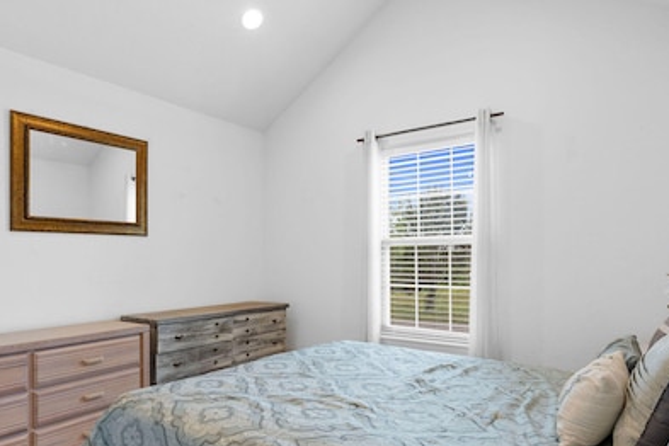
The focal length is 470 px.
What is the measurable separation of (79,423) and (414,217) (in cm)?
261

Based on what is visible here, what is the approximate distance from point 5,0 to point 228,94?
160 cm

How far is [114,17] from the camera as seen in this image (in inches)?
118

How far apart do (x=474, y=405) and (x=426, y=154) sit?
230 cm

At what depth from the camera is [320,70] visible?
4191mm

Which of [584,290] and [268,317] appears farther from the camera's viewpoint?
[268,317]

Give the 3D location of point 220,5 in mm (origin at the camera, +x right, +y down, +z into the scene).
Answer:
(-746, -1413, 3233)

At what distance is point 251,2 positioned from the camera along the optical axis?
130 inches

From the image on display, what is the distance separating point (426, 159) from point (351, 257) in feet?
3.26

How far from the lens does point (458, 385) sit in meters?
1.99

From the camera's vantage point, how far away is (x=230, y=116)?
165 inches

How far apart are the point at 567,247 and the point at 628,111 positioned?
0.87m

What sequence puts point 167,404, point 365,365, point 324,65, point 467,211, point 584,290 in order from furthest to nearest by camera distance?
point 324,65 → point 467,211 → point 584,290 → point 365,365 → point 167,404

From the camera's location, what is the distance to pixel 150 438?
1528 mm

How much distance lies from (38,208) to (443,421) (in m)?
2.71

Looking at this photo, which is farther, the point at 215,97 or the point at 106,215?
the point at 215,97

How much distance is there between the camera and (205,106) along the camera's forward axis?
3.96m

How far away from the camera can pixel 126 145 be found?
11.4 ft

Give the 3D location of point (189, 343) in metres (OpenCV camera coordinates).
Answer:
(-1.01, 0.85, 3.29)

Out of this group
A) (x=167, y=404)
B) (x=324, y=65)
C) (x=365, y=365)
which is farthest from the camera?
(x=324, y=65)

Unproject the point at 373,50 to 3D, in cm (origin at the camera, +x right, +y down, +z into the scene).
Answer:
(32, -138, 392)

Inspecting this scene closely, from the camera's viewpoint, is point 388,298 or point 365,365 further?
point 388,298

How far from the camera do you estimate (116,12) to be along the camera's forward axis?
2967 mm
